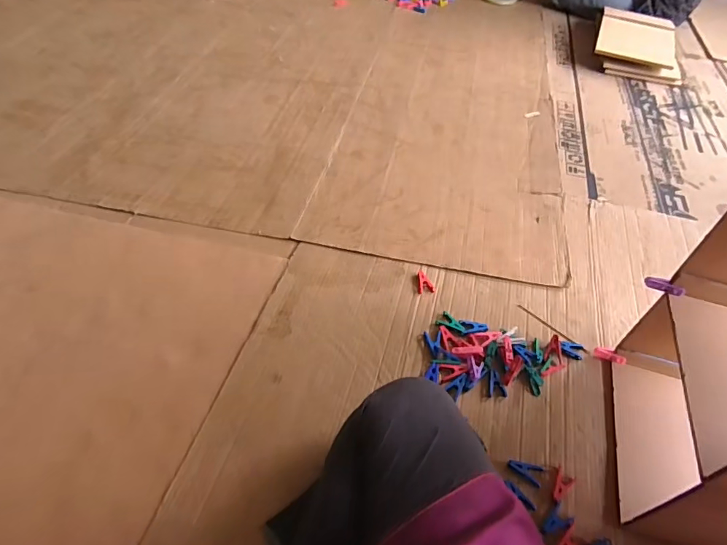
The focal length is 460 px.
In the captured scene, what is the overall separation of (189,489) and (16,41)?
143.9 centimetres

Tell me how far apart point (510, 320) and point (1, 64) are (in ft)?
4.805

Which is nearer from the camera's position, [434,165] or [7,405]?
[7,405]

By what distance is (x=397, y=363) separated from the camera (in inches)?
30.93

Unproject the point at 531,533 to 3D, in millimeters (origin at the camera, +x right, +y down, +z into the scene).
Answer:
(188, 291, 497)

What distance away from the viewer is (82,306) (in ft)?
2.685

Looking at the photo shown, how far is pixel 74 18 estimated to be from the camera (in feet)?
5.012

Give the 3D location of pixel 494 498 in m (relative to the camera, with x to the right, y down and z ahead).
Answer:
(0.146, 0.250, 0.499)

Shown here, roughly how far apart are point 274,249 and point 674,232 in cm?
88.5

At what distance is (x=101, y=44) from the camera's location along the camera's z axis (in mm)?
1435

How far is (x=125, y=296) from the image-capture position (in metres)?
0.839

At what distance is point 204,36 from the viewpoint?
1493 millimetres

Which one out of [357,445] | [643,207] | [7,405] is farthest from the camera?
[643,207]

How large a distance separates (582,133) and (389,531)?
3.781ft

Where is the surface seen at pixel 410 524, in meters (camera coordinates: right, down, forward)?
(0.052, 0.269, 0.487)

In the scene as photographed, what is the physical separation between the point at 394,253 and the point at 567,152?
0.600 metres

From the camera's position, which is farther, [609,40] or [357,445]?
[609,40]

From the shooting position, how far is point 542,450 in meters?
0.686

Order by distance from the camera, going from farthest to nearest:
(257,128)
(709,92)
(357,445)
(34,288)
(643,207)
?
1. (709,92)
2. (257,128)
3. (643,207)
4. (34,288)
5. (357,445)

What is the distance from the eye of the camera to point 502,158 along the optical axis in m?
1.151

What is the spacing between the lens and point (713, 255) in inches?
22.03

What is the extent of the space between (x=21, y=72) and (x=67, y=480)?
116.7 cm

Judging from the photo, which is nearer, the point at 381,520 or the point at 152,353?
the point at 381,520
